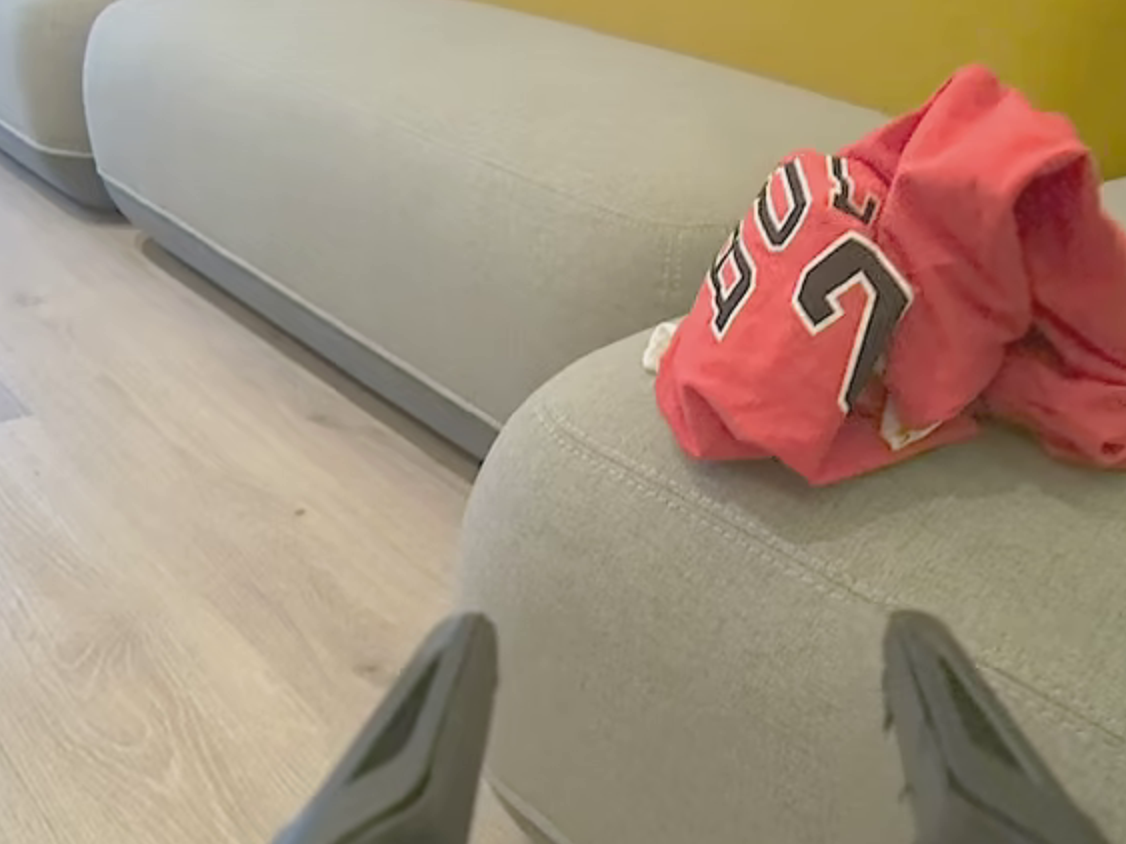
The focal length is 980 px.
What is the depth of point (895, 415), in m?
0.398
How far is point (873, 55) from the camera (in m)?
1.176
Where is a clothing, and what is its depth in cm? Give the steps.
Pixel: (933, 297)
Opposite edges: (921, 108), (932, 444)
Apparent size = √((932 - 921)² + (444 - 108)²) = 336 px
True size ≈ 13.1 cm
Distance = focal length · true size / apparent size = 980 · 13.1 / 336 = 38.2 cm
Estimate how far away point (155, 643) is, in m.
0.782
